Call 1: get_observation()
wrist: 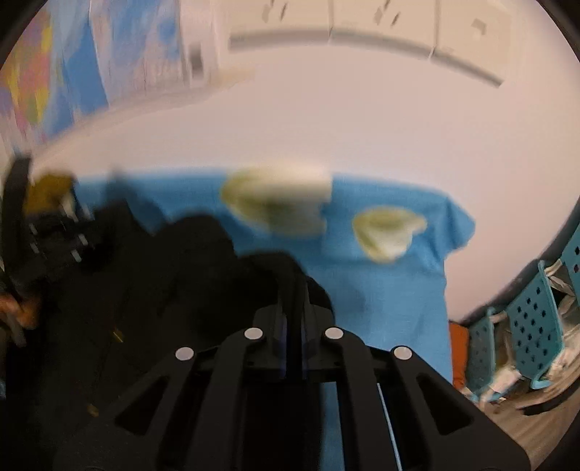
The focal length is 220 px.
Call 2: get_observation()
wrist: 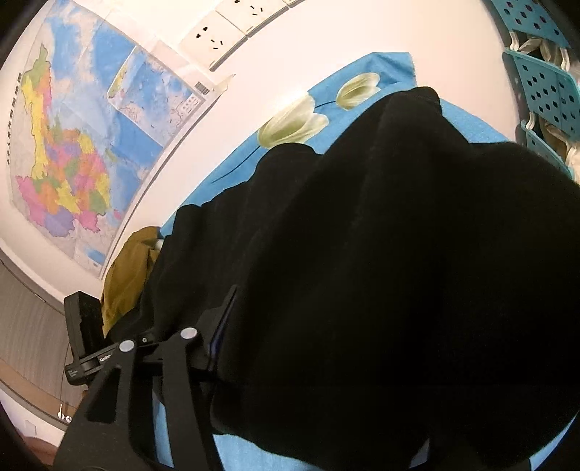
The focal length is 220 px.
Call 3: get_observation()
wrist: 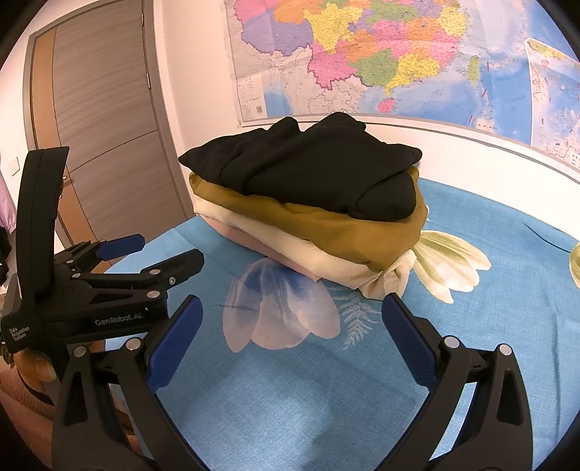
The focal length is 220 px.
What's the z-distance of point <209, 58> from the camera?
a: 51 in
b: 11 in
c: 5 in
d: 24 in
d
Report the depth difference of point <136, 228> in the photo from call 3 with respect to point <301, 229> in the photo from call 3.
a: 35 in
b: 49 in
a
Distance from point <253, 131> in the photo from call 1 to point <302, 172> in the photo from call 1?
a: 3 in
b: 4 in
a
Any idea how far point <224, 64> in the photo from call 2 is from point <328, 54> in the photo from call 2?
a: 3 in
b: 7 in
b
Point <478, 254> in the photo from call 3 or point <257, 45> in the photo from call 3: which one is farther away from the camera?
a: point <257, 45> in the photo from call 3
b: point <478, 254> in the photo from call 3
a
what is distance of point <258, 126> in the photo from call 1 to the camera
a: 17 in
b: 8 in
b
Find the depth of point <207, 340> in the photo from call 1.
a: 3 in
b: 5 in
b
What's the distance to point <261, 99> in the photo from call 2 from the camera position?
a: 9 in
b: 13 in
b
